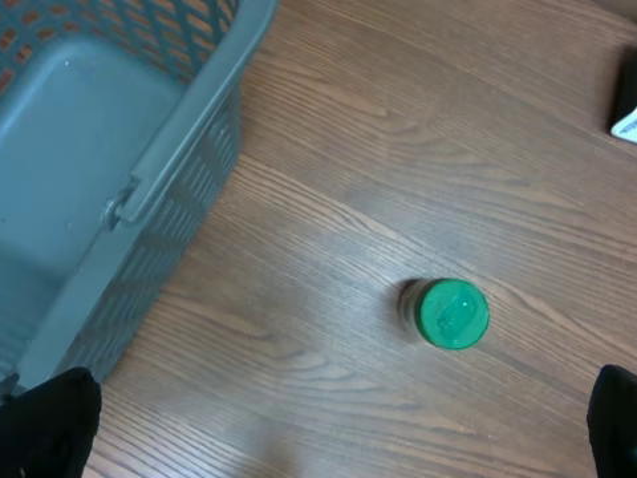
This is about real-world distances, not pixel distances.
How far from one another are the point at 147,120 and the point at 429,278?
14.04 inches

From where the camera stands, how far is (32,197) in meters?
0.462

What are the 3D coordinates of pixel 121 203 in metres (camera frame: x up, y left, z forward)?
(0.017, 0.093, 0.206)

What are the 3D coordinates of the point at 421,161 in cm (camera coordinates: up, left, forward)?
(8.9, -11.8, 49.2)

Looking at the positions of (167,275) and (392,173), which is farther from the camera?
(392,173)

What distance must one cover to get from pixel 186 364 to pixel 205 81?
12.93 inches

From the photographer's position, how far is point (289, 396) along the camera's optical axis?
0.457 meters

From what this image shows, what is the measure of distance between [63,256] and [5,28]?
22.5cm

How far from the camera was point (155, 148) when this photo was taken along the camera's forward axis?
209 mm

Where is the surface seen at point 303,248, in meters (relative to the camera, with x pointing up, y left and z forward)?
(-0.011, 0.016, 0.474)

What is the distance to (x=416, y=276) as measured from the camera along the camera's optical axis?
18.82 inches

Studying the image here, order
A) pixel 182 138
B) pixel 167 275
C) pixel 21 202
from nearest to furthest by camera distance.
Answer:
pixel 182 138 < pixel 167 275 < pixel 21 202

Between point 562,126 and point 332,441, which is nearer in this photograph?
point 332,441

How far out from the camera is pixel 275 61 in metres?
0.496

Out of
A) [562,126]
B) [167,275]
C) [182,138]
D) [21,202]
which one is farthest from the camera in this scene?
[562,126]

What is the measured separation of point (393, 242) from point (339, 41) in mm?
243

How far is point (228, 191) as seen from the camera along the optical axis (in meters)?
0.476

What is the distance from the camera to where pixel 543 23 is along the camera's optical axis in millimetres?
520

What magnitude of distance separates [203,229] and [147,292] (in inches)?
4.09

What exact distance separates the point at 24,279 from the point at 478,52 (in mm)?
567

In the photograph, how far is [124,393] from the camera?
0.448m

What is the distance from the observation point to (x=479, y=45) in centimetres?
51.3

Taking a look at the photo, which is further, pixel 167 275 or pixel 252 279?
pixel 252 279
